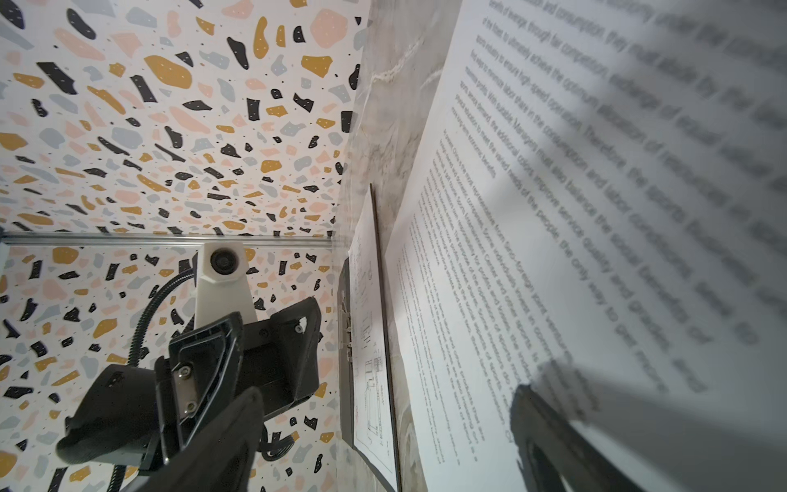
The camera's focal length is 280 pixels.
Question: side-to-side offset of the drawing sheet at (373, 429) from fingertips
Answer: 14 mm left

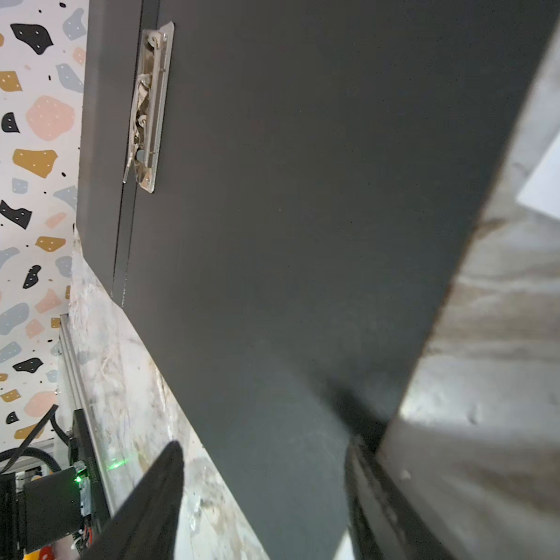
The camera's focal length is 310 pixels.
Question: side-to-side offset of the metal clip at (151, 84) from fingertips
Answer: 73 mm left

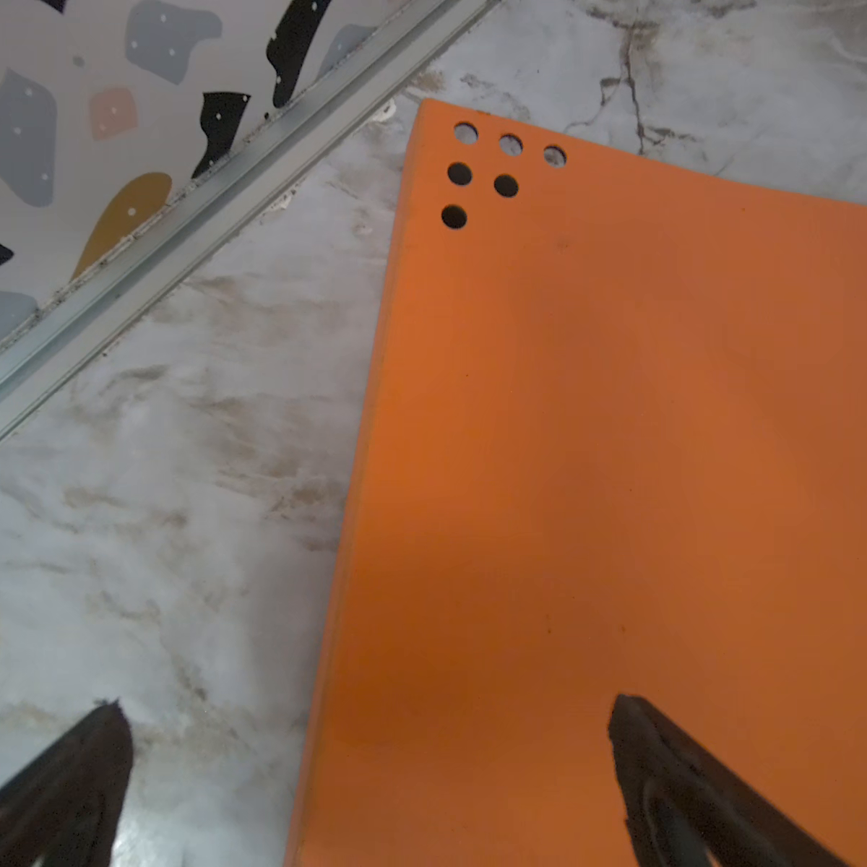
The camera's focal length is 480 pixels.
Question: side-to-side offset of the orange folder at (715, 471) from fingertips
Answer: 105 mm right

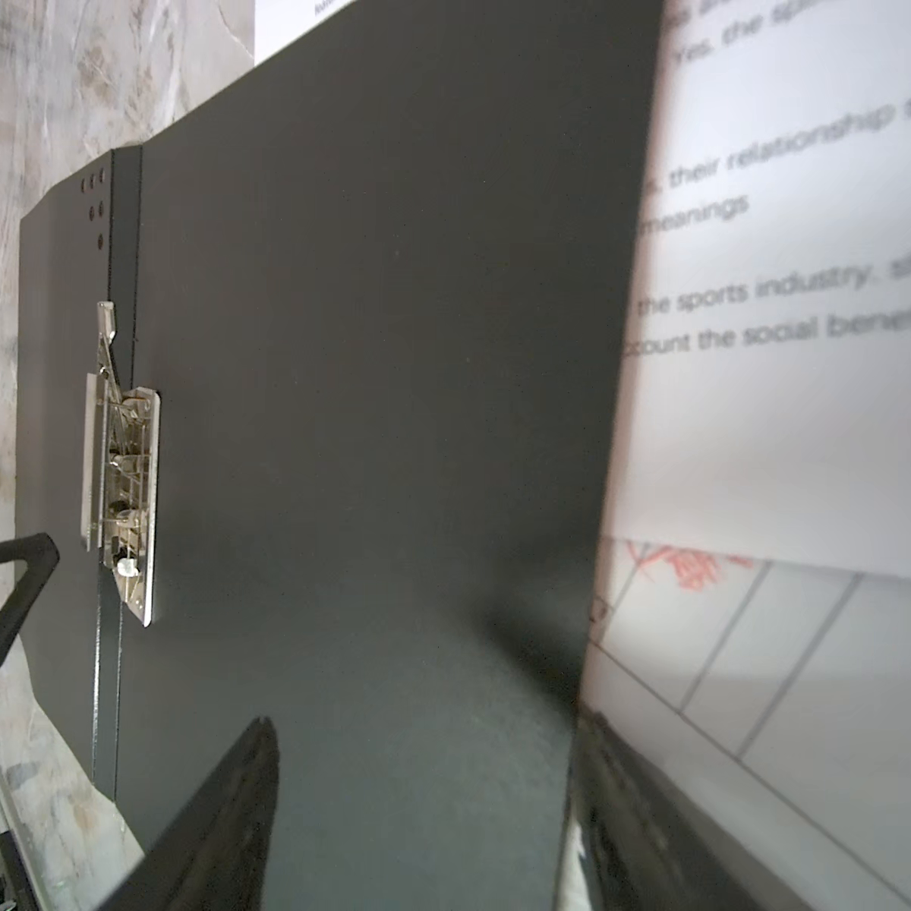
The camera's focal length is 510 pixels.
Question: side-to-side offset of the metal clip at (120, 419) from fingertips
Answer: 137 mm left

